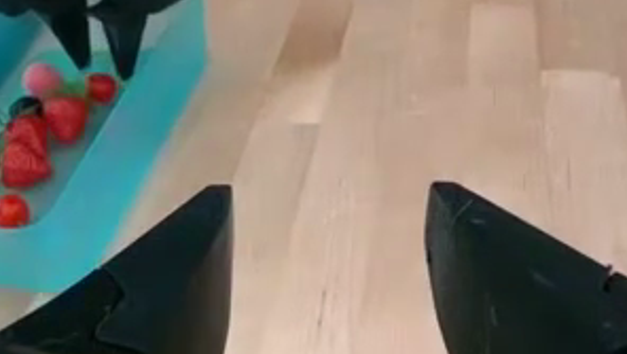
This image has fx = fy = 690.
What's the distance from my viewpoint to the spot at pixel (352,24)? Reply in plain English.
In this image, the depth of the spot at pixel (352,24) is roughly 54.3 centimeters.

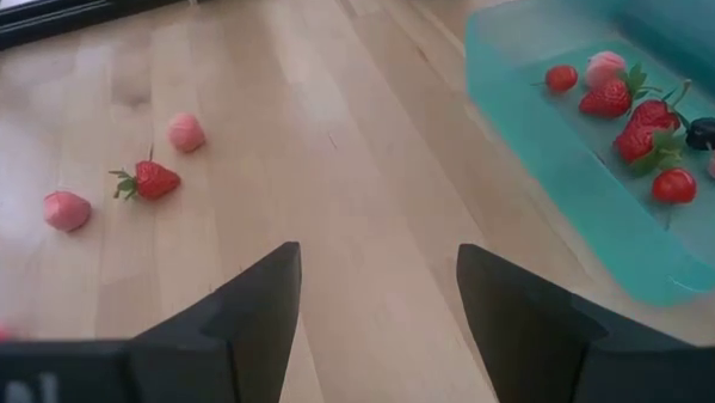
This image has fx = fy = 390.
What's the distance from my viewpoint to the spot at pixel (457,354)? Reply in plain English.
In this image, the depth of the spot at pixel (457,354) is roughly 23.4 centimeters.

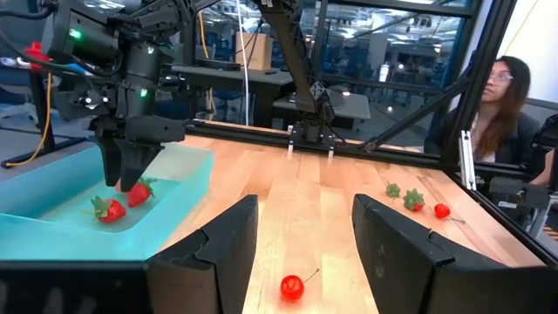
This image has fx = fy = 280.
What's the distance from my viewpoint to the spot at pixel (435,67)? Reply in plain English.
In this image, the depth of the spot at pixel (435,67) is roughly 330.9 centimeters.

